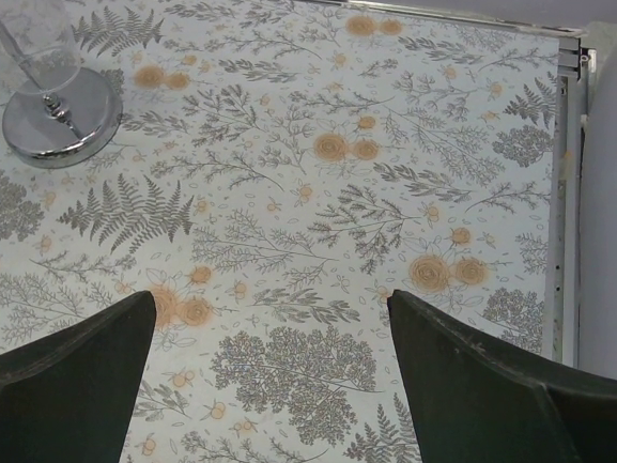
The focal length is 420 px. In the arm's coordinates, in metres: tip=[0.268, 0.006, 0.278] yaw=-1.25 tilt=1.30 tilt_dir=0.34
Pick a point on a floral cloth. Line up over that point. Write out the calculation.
Floral cloth: pixel (311, 158)
Spot straight below the gripper: (292, 385)
Gap right in the picture ≈ 0.026 m
Gap up in the picture ≈ 0.250 m
Picture right, in the arm's axes = (cos(yaw), sin(yaw)) = (cos(-1.25), sin(-1.25)) = (0.315, -0.949)
Picture up, in the arm's axes = (-sin(yaw), cos(yaw)) = (0.949, 0.315)
Move = gap right · picture right + gap up · picture up = 0.026 · (0.315, -0.949) + 0.250 · (0.949, 0.315) = (0.245, 0.054) m
New position = tip + move = (0.268, 0.006) + (0.245, 0.054) = (0.513, 0.060) m
Distance to move = √(0.245² + 0.054²) = 0.251 m
Already lined up (within 0.02 m)? 0.251 ≥ 0.02, so no
